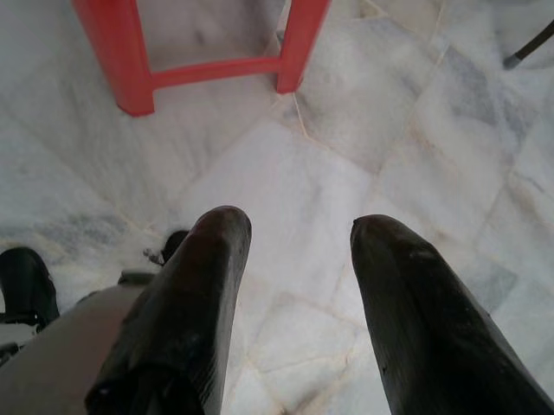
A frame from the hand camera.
<question>Please report the distance between the lens and point (x=177, y=155). Report lengths in centimetres.</question>
<answer>63.7</answer>
<question>Please report the distance between the lens and point (x=455, y=239). Report lengths in centimetres.</question>
<answer>76.4</answer>
<question>Please report the distance between the lens and point (x=54, y=115). Report lengths in centimetres.</question>
<answer>59.6</answer>
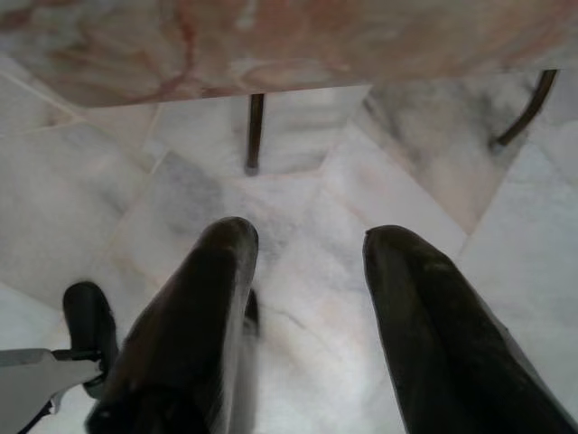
<question>Please report the distance between the lens and point (x=491, y=316). Report lengths in centimetres.</question>
<answer>6.5</answer>
<question>Please report the distance between the lens and point (x=322, y=21). Report lengths in centimetres.</question>
<answer>27.9</answer>
<question>Please report the distance between the lens and point (x=196, y=82). Report lengths in centimetres.</question>
<answer>36.0</answer>
